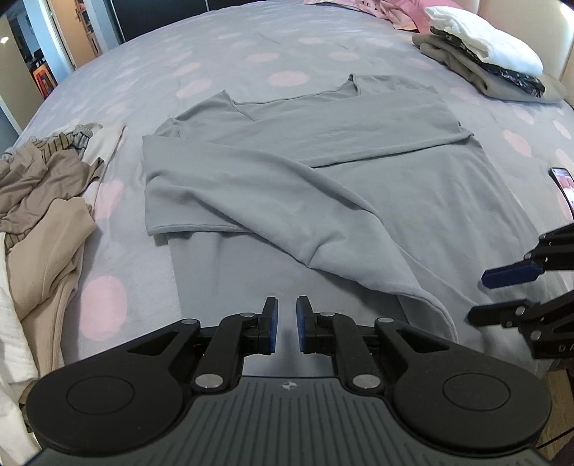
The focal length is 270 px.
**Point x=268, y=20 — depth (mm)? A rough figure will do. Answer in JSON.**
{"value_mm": 727}

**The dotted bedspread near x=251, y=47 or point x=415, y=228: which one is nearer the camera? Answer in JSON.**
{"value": "point x=415, y=228"}

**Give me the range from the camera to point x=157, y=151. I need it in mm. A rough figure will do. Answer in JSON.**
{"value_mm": 300}

